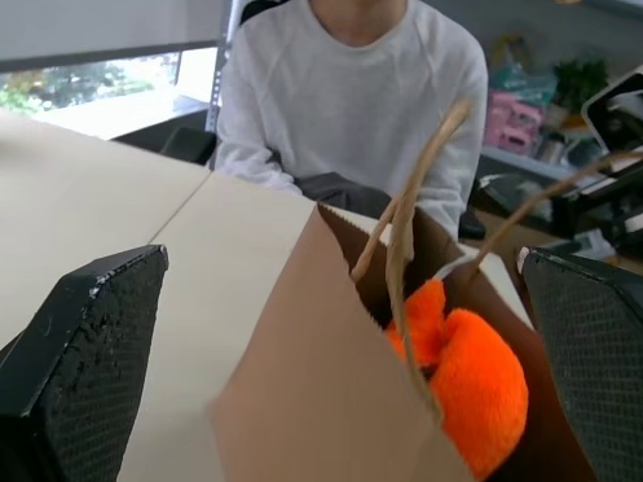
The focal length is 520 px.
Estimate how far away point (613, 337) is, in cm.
7.4
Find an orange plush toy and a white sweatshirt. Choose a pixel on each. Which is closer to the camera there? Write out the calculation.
Orange plush toy: pixel (478, 380), depth ≈ 18.4 cm
White sweatshirt: pixel (316, 105), depth ≈ 87.5 cm
Compare the depths: 18.4 < 87.5
Answer: orange plush toy
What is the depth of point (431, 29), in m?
0.818
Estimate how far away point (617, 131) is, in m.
0.264
